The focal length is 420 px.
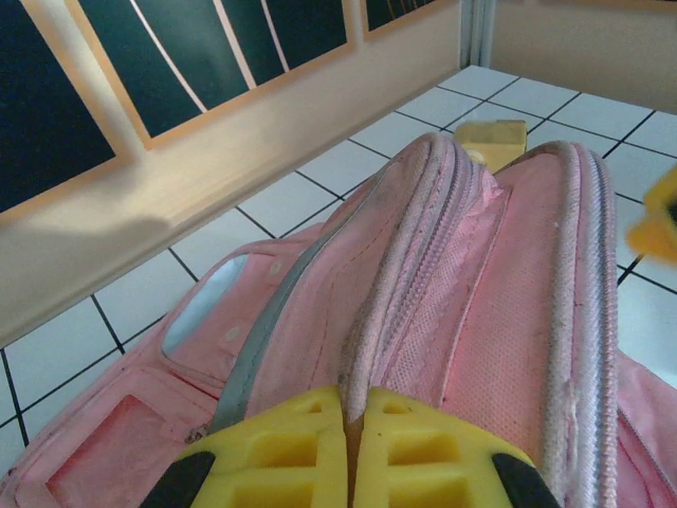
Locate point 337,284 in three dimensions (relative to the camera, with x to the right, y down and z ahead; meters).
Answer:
(0.000, 0.008, 0.121)

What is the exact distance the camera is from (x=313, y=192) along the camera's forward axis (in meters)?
0.548

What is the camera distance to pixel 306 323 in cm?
12.0

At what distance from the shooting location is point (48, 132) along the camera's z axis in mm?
415

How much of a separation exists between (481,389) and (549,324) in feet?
0.067

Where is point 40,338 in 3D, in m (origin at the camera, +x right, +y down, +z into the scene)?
(-0.317, 0.088, 0.444)

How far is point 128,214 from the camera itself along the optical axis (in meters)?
0.501

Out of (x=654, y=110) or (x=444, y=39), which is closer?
(x=654, y=110)

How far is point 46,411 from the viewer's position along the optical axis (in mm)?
381

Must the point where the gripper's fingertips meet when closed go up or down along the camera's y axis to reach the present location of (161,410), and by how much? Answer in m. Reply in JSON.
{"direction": "down", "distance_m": 0.085}

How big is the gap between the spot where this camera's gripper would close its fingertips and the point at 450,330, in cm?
3.1

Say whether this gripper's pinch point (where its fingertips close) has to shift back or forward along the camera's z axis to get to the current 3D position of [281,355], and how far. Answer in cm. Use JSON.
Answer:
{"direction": "forward", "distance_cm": 2.3}

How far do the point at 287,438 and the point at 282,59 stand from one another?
21.89 inches

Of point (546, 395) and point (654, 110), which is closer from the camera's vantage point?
point (546, 395)

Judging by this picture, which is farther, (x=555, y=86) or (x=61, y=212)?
(x=555, y=86)

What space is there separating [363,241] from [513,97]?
0.622m

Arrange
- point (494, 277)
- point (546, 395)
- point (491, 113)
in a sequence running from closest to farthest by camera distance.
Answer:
point (546, 395)
point (494, 277)
point (491, 113)

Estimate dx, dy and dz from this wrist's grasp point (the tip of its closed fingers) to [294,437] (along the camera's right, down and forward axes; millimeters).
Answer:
(-9, -3, -22)

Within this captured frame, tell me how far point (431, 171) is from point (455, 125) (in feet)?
1.772

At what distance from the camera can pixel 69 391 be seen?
0.392 m

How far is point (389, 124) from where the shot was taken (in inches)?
25.06

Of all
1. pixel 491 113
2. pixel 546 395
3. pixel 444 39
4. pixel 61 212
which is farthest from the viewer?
pixel 444 39

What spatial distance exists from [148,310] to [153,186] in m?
0.156

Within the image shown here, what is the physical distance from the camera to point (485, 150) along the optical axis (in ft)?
1.586

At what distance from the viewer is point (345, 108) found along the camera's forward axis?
2.118 feet

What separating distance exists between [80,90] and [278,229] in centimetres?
24.7

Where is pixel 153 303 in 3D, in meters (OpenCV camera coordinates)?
(-0.199, 0.051, 0.454)
